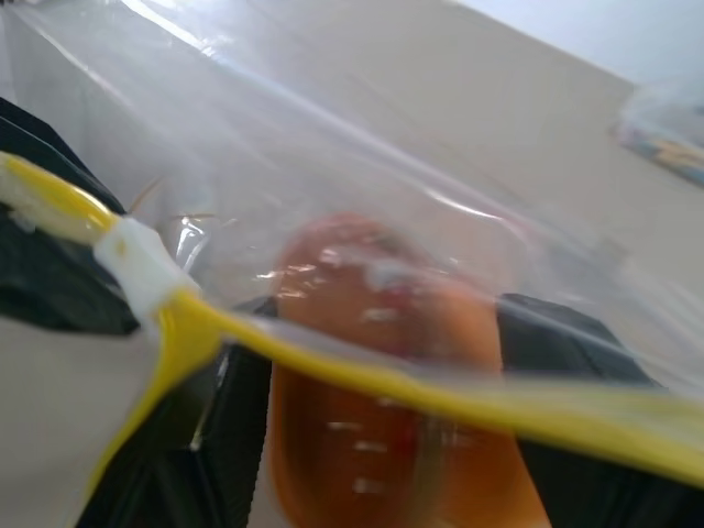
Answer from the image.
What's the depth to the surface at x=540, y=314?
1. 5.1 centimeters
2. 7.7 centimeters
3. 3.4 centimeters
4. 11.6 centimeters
2. 7.7 centimeters
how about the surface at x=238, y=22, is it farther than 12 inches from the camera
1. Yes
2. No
1. Yes
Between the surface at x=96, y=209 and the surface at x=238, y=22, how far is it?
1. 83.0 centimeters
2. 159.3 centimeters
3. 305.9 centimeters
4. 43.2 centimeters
4. 43.2 centimeters
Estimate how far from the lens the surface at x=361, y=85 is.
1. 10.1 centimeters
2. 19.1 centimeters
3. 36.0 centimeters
3. 36.0 centimeters
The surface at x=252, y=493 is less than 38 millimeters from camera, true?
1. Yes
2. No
2. No
